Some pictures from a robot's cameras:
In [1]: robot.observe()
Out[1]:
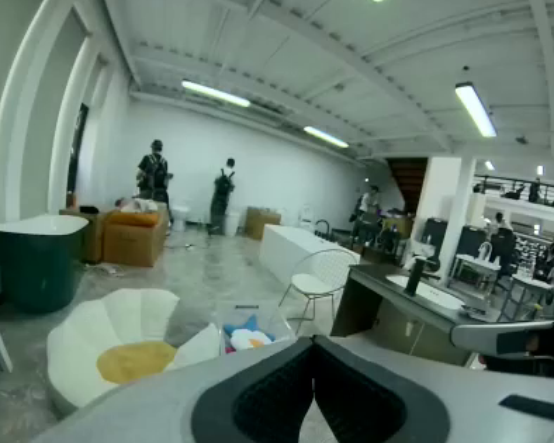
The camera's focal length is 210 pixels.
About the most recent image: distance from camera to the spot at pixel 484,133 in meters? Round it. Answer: 2.0m
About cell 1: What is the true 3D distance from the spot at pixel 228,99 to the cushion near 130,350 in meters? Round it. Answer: 3.8m
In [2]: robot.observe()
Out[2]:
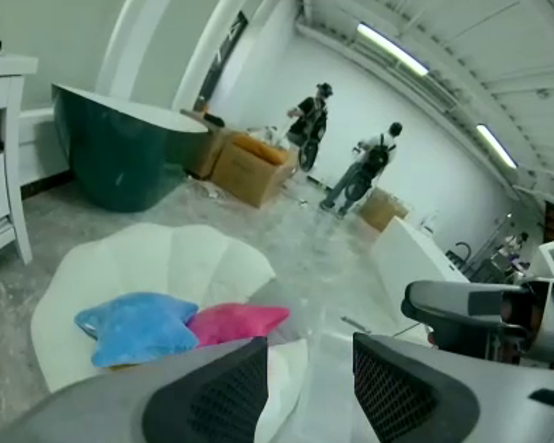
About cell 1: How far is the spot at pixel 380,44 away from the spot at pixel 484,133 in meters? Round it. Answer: 1.8m
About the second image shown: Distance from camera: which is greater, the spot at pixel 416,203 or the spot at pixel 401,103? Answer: the spot at pixel 416,203
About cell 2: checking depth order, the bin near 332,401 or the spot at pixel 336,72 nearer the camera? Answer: the bin near 332,401
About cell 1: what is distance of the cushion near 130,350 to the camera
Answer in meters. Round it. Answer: 0.9m
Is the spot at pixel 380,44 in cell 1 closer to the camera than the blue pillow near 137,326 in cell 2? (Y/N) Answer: N
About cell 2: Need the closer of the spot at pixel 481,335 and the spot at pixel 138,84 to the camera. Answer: the spot at pixel 481,335
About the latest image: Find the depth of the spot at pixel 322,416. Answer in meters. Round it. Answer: 0.5m
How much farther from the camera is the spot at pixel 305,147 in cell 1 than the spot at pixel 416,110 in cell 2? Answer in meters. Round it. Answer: 2.0m
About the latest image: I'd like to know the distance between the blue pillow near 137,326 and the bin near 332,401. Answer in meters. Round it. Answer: 0.7m
